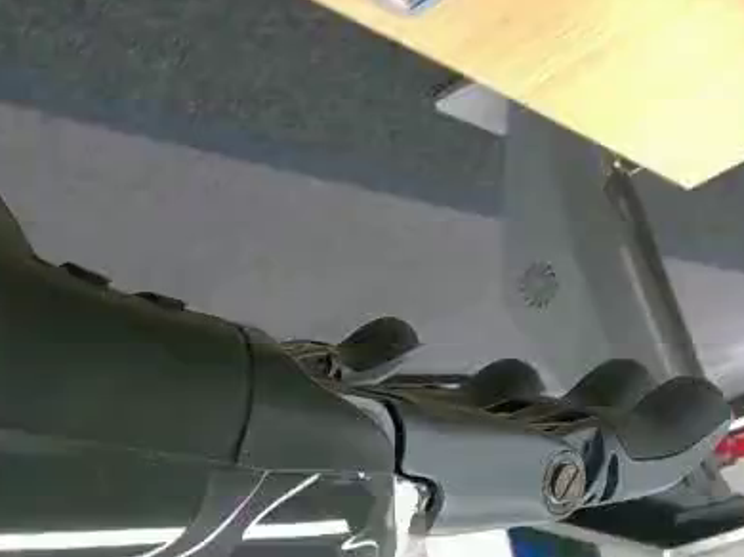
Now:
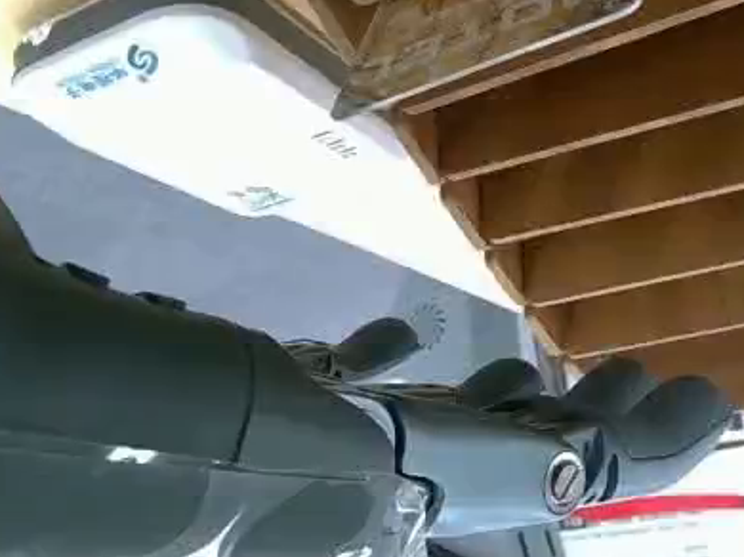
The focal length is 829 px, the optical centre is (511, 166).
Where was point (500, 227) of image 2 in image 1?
out of view
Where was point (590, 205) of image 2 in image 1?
out of view
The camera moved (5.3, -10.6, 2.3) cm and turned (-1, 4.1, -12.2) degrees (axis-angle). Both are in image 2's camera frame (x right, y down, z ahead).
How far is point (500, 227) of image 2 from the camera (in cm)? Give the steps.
Same point in image 1: out of view, so can't triangulate
Depth ~ 20.8 cm
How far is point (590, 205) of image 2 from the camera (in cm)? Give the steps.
Same point in image 1: out of view, so can't triangulate
Depth ~ 20.0 cm
